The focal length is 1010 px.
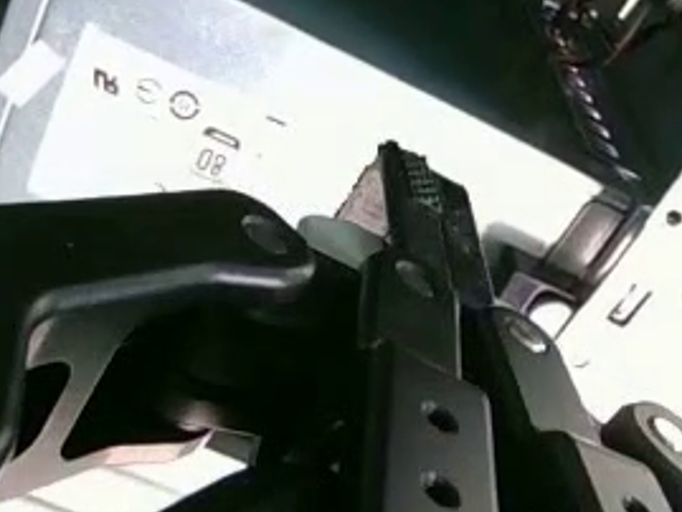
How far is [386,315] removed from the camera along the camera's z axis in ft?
0.371

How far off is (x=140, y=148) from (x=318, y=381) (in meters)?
0.121

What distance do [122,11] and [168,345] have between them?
11.8 cm

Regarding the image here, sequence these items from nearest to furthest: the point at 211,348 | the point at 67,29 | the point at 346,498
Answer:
the point at 346,498 → the point at 211,348 → the point at 67,29

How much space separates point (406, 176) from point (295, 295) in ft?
0.156

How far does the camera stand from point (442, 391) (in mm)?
97

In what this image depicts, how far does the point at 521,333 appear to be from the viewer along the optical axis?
12.7cm

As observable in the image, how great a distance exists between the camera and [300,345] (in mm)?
113

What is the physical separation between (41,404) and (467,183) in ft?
0.469

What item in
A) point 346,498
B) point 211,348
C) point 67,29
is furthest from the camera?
point 67,29

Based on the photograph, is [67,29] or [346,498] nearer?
[346,498]

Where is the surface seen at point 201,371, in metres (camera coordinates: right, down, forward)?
(-0.015, 0.013, 0.110)

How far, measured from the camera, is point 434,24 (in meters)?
0.260

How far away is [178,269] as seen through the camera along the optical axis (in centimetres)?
10.1

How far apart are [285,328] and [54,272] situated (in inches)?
1.15

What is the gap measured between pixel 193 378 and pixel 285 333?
0.011 metres

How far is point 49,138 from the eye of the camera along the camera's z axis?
22.1 centimetres

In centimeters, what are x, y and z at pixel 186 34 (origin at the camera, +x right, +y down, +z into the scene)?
(-3.2, -4.6, 20.8)

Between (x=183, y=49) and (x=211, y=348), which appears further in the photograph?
(x=183, y=49)

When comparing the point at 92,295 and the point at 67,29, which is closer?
the point at 92,295

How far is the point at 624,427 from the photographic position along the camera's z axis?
0.114 meters

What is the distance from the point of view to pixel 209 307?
0.351ft

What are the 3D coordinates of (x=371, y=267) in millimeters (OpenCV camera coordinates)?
(4, 1, 124)
